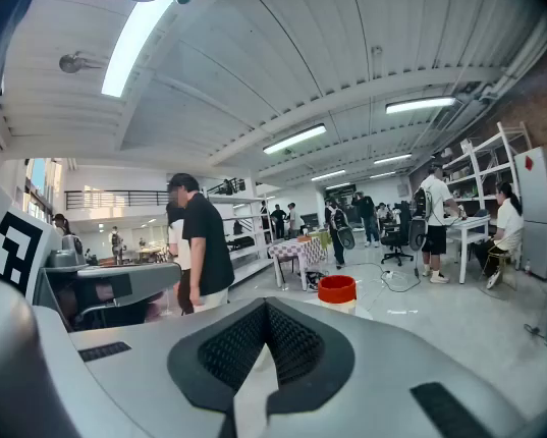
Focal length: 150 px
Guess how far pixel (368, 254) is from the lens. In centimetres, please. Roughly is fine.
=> The camera is 331 centimetres from pixel (368, 254).
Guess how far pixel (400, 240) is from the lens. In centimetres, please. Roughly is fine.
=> The camera is 242 centimetres from pixel (400, 240).
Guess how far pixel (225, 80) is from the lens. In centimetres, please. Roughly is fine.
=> The camera is 137 centimetres from pixel (225, 80).
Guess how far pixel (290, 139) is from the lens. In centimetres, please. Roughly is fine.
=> The camera is 236 centimetres from pixel (290, 139).
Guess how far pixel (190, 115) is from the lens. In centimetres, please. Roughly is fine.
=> The camera is 177 centimetres from pixel (190, 115).
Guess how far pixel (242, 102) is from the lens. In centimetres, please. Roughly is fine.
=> The camera is 179 centimetres from pixel (242, 102).
